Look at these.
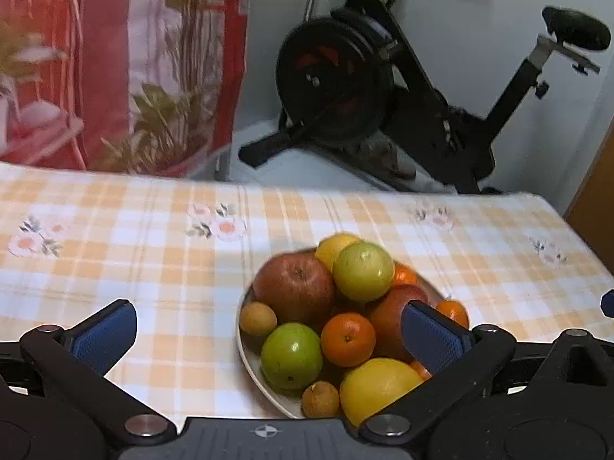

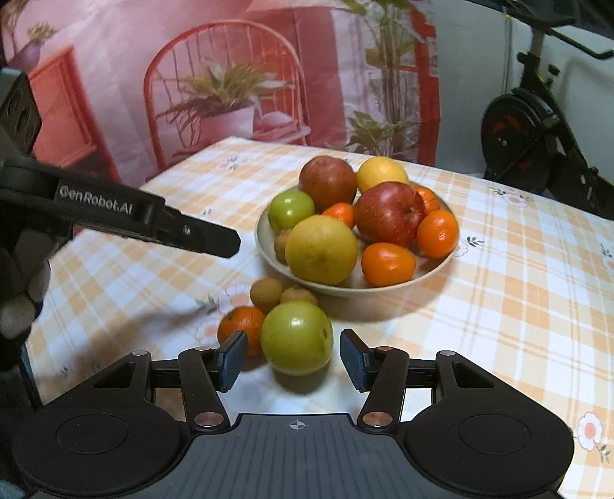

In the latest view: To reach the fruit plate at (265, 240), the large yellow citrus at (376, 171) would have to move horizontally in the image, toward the left.
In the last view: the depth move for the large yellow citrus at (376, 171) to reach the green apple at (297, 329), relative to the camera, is closer
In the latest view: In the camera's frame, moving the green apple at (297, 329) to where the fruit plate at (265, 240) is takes 2.9 cm to the left, 5.7 cm up and 13.4 cm forward.
